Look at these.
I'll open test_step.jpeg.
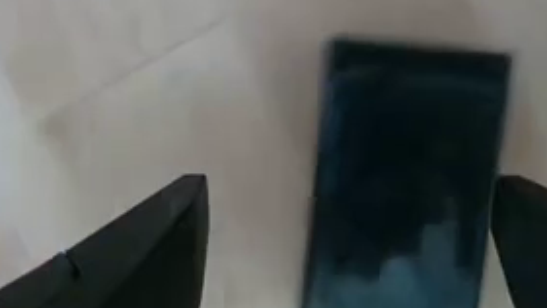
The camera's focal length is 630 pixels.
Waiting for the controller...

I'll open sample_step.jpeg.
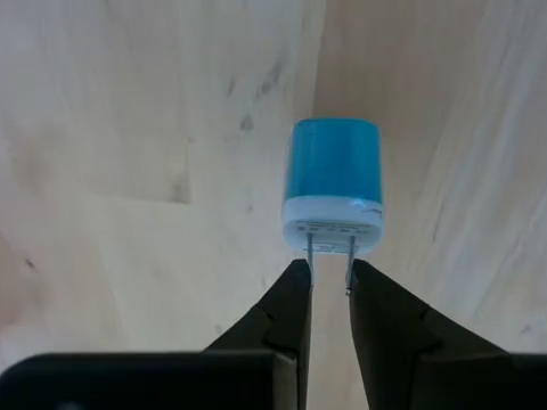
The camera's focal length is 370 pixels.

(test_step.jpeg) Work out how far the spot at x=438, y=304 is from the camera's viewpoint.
121 mm

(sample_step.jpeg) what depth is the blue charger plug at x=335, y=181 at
103 mm

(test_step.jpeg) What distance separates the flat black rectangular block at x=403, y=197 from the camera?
118 mm

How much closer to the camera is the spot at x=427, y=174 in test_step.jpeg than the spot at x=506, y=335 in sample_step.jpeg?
85 mm

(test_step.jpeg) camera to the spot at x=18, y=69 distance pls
132 mm

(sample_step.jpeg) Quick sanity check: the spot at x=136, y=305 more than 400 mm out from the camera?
no

